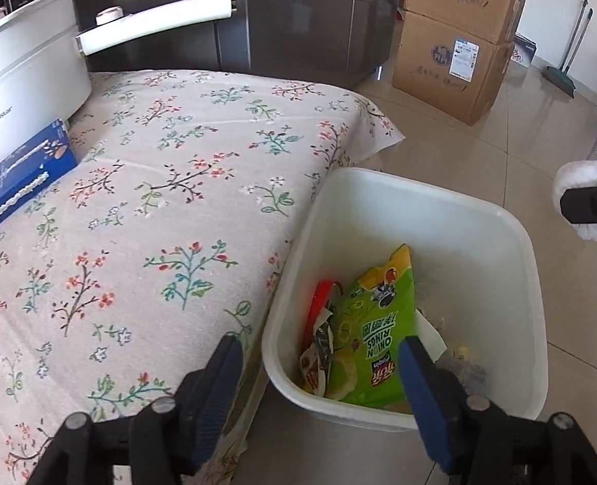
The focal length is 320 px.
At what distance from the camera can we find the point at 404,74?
931mm

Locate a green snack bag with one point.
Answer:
[374, 331]

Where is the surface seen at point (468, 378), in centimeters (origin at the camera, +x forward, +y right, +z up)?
(22.9, 14.9, -11.9)

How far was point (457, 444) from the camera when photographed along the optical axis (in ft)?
0.19

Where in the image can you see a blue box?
(11, 187)

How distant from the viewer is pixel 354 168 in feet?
0.98

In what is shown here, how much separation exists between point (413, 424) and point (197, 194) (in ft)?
0.69

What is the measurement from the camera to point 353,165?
32.4 centimetres

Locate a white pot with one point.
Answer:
(11, 105)

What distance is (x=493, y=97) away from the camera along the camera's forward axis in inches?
35.84

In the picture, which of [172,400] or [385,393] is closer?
[172,400]

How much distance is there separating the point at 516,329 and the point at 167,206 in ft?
1.01

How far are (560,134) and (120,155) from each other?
1.55 meters

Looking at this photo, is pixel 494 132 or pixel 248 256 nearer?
pixel 248 256

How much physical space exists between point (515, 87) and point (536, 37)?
0.99m

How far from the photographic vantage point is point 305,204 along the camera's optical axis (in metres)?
0.21

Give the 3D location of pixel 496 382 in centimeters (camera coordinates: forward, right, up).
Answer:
(22.8, 18.2, -12.8)

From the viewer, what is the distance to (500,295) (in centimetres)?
27.9

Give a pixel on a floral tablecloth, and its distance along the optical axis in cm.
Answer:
(128, 228), 19.4 cm

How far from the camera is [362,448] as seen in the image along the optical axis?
1.198ft

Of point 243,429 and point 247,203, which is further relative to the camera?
point 243,429
